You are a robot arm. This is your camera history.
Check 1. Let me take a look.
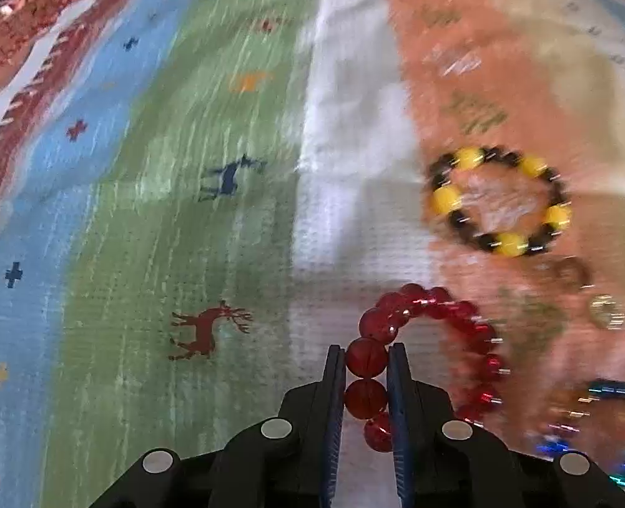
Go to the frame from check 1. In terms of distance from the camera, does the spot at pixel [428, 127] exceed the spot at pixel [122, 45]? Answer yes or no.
no
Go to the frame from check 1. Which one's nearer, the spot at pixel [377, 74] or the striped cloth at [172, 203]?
striped cloth at [172, 203]
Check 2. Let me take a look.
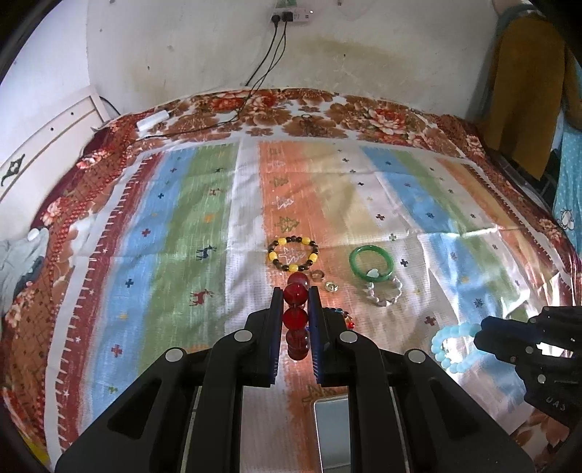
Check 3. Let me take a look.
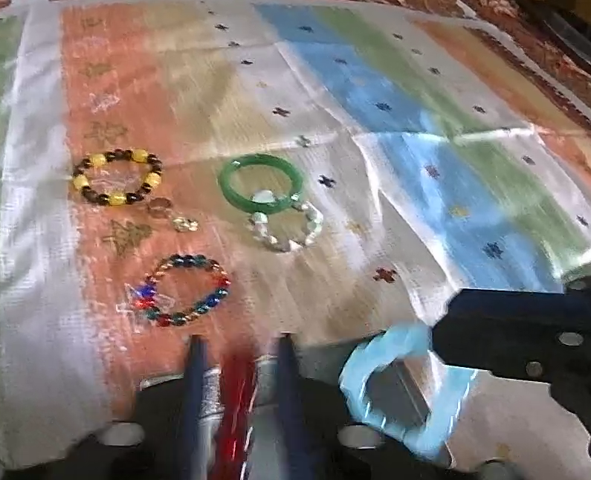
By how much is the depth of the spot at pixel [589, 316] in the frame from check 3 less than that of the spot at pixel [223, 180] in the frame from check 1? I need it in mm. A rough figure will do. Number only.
73
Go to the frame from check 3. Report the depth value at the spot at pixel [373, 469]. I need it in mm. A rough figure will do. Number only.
70
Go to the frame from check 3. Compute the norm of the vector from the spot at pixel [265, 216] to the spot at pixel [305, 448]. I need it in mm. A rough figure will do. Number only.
315
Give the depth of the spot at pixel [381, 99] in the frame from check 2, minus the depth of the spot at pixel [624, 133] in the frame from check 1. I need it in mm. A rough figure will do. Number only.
670
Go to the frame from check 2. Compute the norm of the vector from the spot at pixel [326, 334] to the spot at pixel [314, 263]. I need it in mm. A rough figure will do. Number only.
269
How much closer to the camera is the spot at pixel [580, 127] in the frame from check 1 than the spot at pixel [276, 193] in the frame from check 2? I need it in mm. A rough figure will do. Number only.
254
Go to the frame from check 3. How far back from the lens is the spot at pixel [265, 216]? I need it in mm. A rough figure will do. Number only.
386
